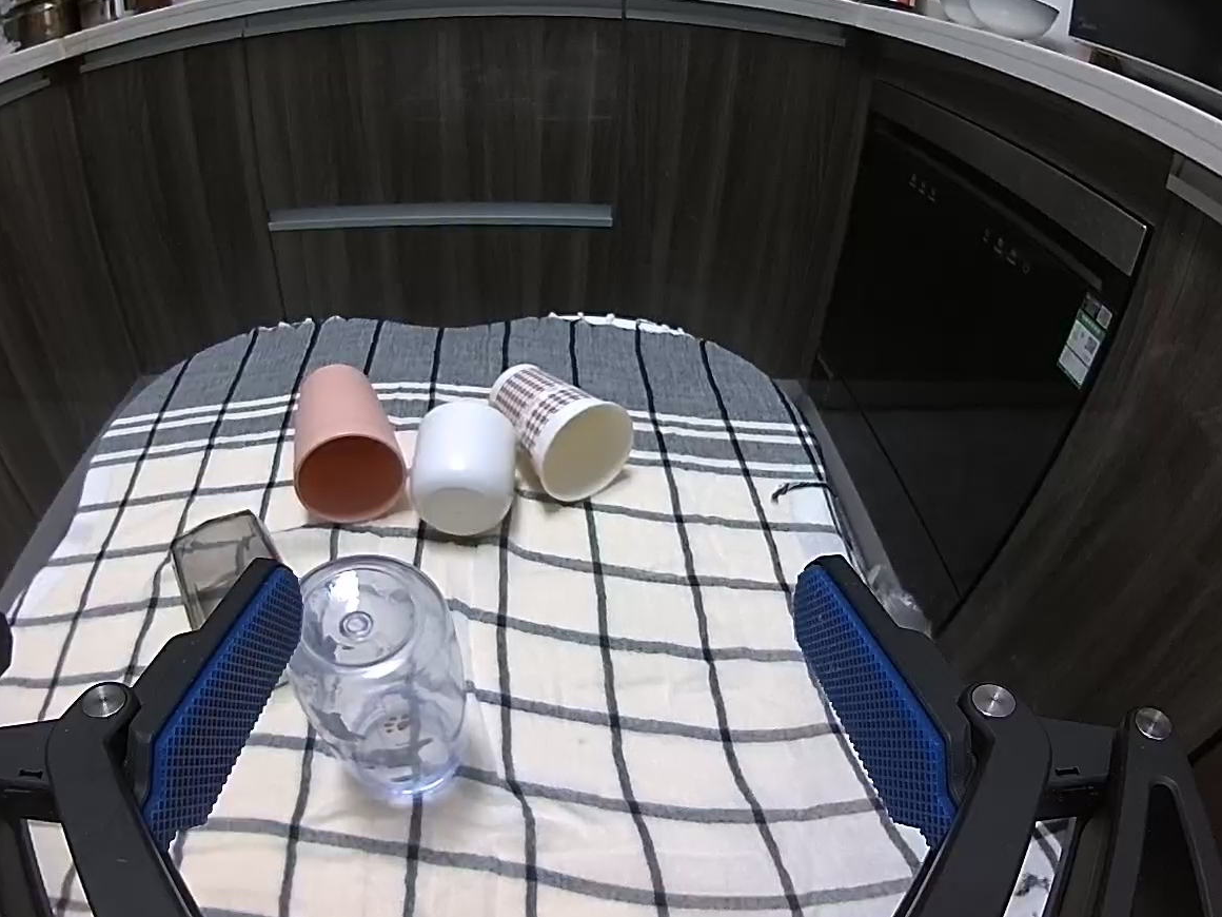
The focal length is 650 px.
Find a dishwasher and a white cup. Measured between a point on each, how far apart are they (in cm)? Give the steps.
Dishwasher: at (985, 275), depth ≈ 63.0 cm
White cup: at (464, 447), depth ≈ 39.3 cm
Offset in the image plane ≈ 59.0 cm
Depth offset = 63.0 − 39.3 = 23.7 cm
Straight-line distance = √(offset in the image plane² + depth offset²) = √(59.0² + 23.7²) = 63.6 cm
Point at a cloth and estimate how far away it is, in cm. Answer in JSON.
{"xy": [663, 837], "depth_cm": 25.0}
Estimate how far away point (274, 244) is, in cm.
106.1
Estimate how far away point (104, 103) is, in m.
0.88
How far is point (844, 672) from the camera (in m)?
0.09
